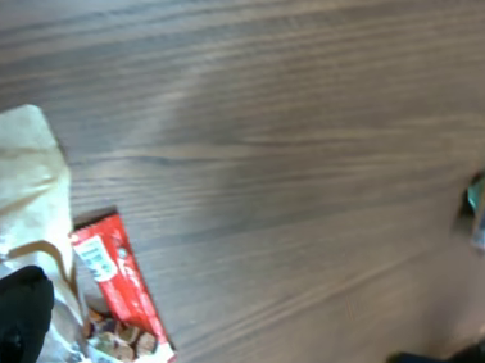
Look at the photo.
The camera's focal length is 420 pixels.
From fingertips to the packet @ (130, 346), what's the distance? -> 24.8 centimetres
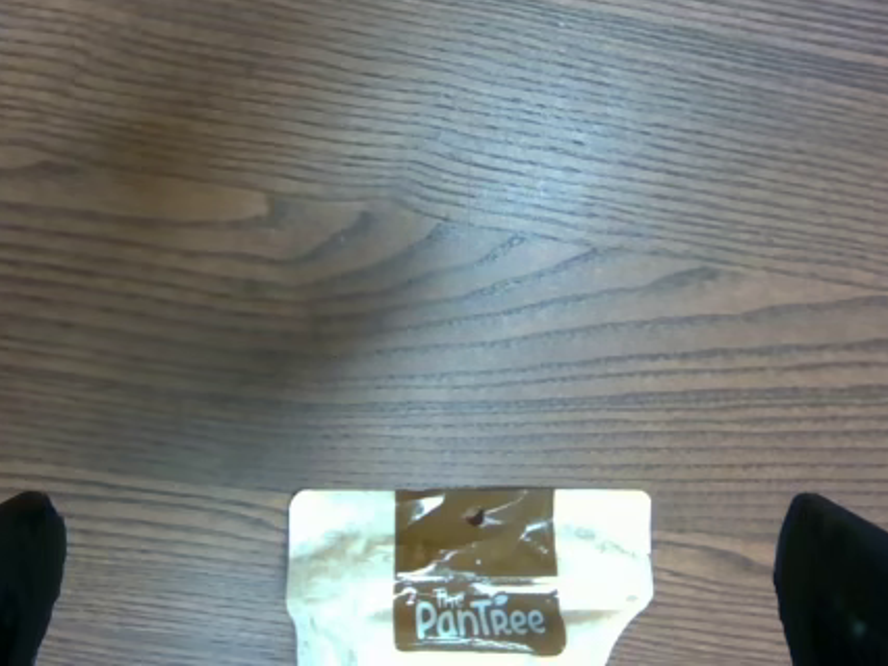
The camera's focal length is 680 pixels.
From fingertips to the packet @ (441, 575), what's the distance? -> 20.4 centimetres
